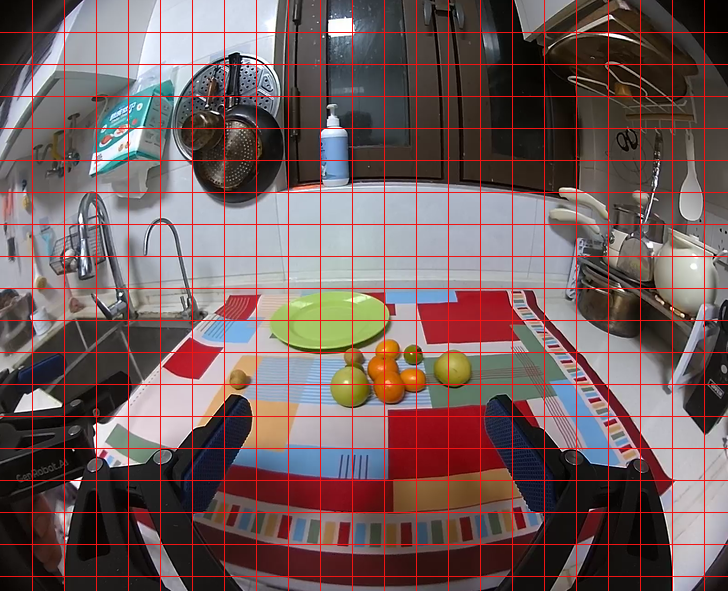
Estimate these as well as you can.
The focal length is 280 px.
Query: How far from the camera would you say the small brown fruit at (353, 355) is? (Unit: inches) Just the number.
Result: 16
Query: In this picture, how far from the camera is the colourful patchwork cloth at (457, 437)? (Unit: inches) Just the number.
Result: 11
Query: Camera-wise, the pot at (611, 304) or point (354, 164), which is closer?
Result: pot at (611, 304)
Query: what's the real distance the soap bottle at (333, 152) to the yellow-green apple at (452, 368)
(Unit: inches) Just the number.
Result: 18
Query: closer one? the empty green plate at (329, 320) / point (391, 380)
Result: point (391, 380)
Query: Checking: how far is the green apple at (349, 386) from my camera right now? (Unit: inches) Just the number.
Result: 13
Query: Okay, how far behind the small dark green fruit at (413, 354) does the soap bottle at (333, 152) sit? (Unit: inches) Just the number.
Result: 5
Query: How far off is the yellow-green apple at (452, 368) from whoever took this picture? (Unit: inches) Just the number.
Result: 13
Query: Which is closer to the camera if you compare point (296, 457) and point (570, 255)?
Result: point (296, 457)
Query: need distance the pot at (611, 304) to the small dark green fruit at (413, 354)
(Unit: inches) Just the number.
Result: 18
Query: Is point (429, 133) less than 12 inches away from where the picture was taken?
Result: no
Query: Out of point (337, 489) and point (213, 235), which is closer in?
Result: point (337, 489)
